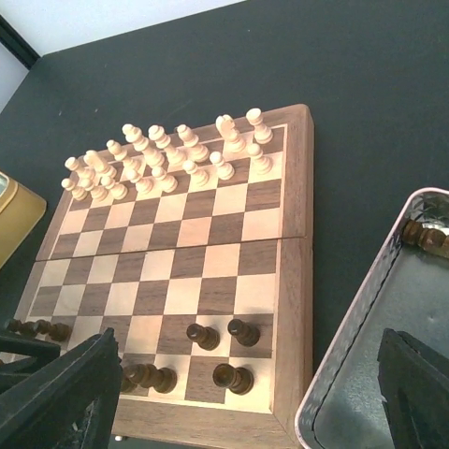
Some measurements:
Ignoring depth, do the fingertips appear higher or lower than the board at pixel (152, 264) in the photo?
Lower.
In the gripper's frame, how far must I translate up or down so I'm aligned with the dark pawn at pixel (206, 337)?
Down: 4.1 inches.
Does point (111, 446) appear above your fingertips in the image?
No.
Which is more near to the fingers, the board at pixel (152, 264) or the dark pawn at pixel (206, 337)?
The dark pawn.
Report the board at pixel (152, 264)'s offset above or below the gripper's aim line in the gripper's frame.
Down: 3.8 inches.
